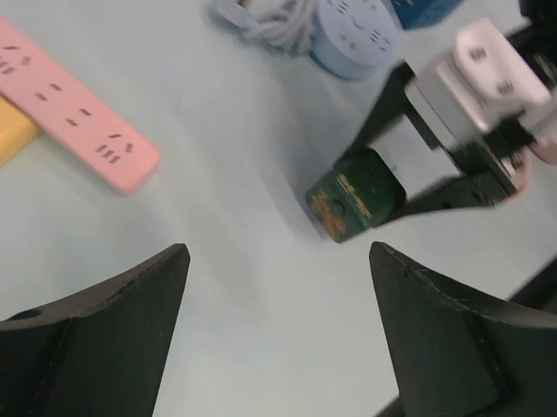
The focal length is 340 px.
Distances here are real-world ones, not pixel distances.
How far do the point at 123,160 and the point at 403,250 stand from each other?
276mm

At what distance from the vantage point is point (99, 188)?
27.5 centimetres

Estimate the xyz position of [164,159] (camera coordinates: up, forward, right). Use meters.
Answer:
(0.040, 0.296, -0.100)

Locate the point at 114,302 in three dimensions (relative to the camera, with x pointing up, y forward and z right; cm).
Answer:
(-2.5, 8.5, -4.2)

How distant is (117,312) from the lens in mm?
87

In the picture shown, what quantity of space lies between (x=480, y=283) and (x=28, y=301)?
427mm

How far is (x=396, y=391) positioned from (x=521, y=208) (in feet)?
0.901

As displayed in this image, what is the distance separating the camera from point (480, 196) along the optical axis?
0.712 feet

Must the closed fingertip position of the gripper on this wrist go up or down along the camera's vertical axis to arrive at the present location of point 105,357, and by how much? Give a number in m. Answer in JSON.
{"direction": "down", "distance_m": 0.020}

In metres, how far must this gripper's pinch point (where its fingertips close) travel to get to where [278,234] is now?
0.164

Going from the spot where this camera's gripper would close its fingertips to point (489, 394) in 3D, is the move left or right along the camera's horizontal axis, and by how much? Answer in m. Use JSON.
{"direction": "right", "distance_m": 0.044}

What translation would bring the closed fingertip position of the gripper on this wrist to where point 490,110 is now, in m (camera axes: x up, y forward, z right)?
(0.064, 0.016, 0.106)

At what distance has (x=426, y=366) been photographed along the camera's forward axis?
0.303 ft

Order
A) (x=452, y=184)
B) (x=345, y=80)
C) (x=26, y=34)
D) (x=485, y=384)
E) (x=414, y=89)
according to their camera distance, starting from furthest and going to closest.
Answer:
(x=345, y=80)
(x=26, y=34)
(x=452, y=184)
(x=414, y=89)
(x=485, y=384)

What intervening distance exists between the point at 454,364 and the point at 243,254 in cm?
23.4

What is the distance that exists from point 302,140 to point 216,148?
0.283 ft

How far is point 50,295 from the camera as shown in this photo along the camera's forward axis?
25.0 centimetres

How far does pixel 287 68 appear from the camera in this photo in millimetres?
352

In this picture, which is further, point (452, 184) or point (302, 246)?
point (302, 246)

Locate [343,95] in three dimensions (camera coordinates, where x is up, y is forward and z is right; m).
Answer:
(0.119, 0.366, 0.069)

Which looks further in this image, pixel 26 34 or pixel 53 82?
pixel 26 34

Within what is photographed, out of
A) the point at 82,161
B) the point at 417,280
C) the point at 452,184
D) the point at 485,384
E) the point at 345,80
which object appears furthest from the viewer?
the point at 345,80

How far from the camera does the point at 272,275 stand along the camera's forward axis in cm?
30.4

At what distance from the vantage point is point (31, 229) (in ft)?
0.837

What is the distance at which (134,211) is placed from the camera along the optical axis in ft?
0.918

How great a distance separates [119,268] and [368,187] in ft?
0.678

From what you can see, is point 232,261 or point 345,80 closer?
point 232,261
